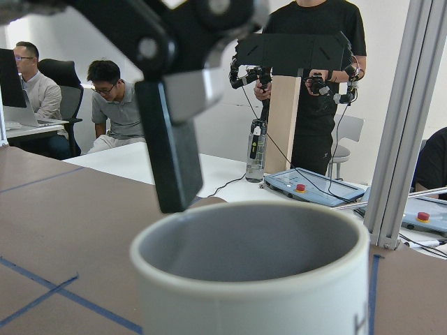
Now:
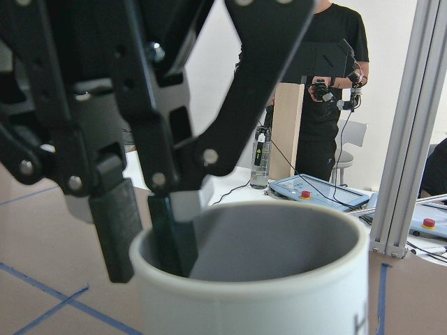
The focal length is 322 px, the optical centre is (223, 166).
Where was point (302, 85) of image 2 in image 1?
[298, 78]
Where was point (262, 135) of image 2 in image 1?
[257, 128]
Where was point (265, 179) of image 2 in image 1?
[261, 173]
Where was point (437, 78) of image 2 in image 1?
[431, 68]
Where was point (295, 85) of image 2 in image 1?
[291, 78]
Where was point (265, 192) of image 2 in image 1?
[261, 186]
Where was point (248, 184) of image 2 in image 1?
[244, 177]
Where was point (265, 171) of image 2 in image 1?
[261, 164]
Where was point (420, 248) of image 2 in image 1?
[413, 241]
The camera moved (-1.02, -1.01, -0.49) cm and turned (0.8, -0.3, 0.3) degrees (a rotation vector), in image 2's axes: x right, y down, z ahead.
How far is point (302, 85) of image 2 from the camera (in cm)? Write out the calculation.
Same point in image 1: (298, 78)
Lens distortion: small
With the camera's turn undone = (298, 78) rotated by (-0.8, 0.3, -0.3) degrees = (299, 82)
Shift in x = 299 - 302 = -3 px, too small to triangulate
Depth by eye ≈ 123.5 cm
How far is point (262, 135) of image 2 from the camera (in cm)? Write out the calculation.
Same point in image 1: (257, 128)
Lens distortion: small
With the camera's turn undone = (257, 128) rotated by (-0.8, 0.3, -0.3) degrees = (258, 132)
Shift in x = 258 - 262 = -4 px, too small to triangulate
Depth by eye ≈ 115.7 cm
